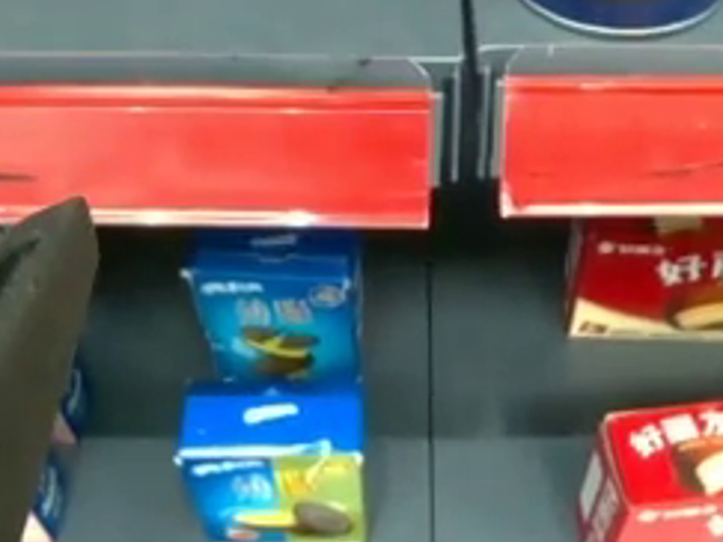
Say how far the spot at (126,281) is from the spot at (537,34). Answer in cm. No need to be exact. 51cm.
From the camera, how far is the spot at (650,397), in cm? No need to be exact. 65cm.
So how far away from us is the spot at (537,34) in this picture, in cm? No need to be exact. 27cm.
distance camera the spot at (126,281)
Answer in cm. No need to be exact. 73cm.
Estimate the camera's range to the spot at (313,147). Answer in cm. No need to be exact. 27cm.
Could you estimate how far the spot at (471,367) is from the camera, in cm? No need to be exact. 67cm.
